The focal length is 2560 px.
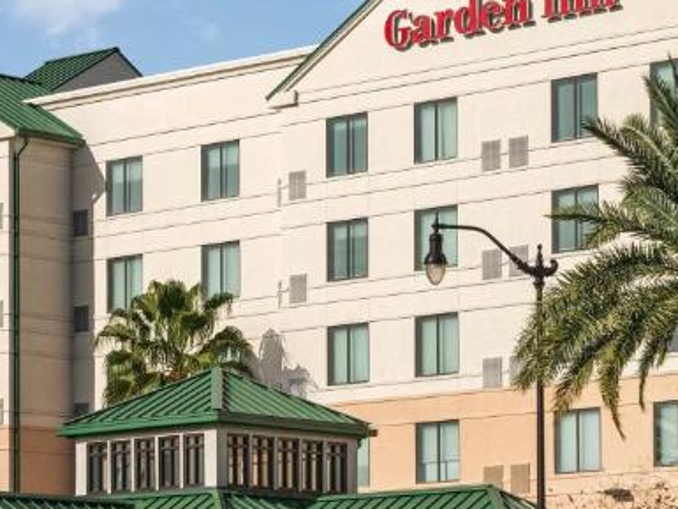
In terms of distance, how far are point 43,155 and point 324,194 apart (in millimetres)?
11171

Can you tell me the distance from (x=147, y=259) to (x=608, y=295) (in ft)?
127

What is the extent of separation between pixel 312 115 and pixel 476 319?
808cm

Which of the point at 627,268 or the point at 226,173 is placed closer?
the point at 627,268

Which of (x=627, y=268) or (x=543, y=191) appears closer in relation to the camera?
(x=627, y=268)

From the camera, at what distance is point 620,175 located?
65.4 metres

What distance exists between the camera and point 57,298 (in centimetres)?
7899

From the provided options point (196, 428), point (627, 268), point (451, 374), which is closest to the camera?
point (627, 268)

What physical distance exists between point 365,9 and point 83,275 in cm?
1392

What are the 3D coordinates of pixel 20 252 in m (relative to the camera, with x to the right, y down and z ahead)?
(-9.73, -0.05, 78.14)

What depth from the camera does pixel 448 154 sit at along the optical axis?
6952 cm

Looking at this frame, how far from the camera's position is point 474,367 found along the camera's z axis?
68.8 metres

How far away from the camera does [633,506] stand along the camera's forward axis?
56.3 m

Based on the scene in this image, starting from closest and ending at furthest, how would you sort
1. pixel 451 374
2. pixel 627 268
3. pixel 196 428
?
pixel 627 268, pixel 196 428, pixel 451 374

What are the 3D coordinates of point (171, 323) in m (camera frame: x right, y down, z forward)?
(-4.78, 1.96, 73.22)

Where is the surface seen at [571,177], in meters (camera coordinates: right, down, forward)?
(6.03, -2.01, 66.74)

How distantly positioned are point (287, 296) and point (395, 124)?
6.19 metres

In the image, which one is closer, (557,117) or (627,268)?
(627,268)

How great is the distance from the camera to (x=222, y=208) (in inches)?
2980

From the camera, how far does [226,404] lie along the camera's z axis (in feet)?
190

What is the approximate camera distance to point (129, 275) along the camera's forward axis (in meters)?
78.0

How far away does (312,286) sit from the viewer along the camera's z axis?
238 feet

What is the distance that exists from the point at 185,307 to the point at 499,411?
10.5 m
